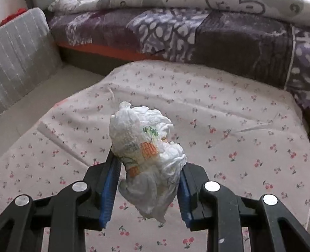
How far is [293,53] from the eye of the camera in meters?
0.35

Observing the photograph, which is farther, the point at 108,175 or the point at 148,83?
the point at 148,83

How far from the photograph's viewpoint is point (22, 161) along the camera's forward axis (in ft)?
1.21

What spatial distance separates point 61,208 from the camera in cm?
6.4

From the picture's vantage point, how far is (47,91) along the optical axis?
3.688 ft

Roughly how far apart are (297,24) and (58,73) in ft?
4.69

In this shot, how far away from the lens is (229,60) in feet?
1.52

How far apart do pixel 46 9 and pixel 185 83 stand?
156.4cm

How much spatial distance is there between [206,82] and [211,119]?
0.12 meters

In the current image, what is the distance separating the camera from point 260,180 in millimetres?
257

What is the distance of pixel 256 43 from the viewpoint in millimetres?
396

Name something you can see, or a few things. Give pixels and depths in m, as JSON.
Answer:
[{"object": "cherry-print cloth-covered table", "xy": [213, 114], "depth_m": 0.357}]

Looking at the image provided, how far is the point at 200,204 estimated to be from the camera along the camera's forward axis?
0.07 metres

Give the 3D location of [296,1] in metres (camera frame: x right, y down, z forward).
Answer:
(0.413, -0.331, 0.358)

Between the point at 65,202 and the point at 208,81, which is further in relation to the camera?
the point at 208,81

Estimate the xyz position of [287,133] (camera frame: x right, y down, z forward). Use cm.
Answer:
(23.8, 2.1, 29.4)

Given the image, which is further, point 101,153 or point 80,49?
point 80,49

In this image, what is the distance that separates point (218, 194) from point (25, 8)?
191.7 cm
